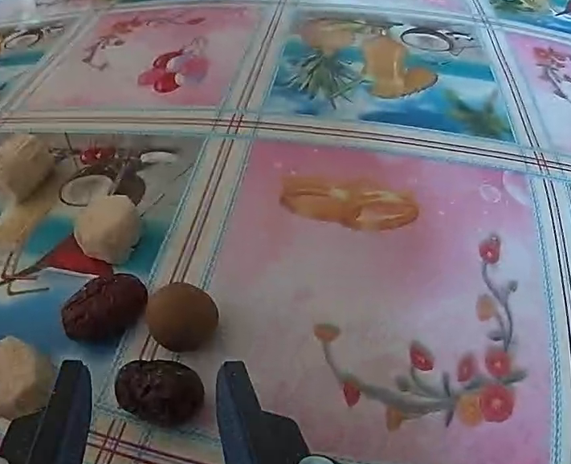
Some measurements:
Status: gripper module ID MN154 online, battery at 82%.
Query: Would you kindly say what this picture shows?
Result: A dark gripper is positioned around a wrinkled, dark reddish-brown item on a colourful patterned tablecloth, with several other small items nearby.
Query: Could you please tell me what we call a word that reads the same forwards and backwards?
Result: A palindrome
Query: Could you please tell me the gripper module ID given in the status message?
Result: The gripper module ID is MN154.
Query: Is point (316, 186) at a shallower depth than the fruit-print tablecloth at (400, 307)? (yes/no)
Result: no
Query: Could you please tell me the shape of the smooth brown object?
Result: Round, like a ball
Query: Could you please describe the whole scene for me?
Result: A surface is covered with a colourful cloth divided into pink and blue printed panels by striped bands. On the left are two dark, wrinkled oval items, a smooth brown ball and some pale, chunky pieces. Two dark gripper fingers reach in from the bottom edge, on either side of one of the wrinkled items.
